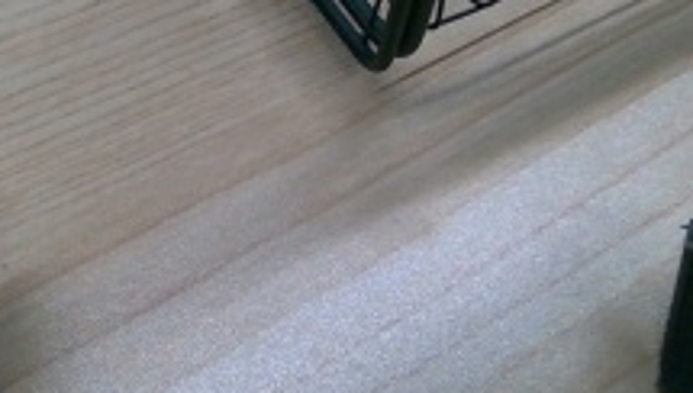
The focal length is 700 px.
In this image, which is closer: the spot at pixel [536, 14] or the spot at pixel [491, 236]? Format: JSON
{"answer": "spot at pixel [491, 236]"}
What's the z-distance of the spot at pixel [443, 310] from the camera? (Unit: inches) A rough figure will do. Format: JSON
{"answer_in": 4}
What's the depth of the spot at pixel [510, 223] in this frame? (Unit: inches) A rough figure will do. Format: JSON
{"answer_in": 4}
